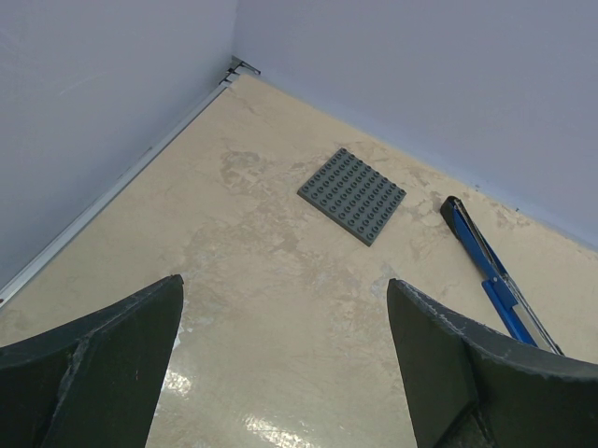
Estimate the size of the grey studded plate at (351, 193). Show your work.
True size: about 12.5 cm
Edges: (319, 169), (388, 219)
Apparent size = sqrt((388 - 319)^2 + (219 - 169)^2) = 85 px
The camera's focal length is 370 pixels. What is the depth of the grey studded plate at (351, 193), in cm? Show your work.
Distance from the camera = focal length * true size / apparent size = 370 * 12.5 / 85 = 54.4 cm
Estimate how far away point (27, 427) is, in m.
0.064
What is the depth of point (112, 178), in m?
0.491
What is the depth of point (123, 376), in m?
0.097
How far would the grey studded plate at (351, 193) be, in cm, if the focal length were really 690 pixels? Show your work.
Distance from the camera = focal length * true size / apparent size = 690 * 12.5 / 85 = 101.5 cm
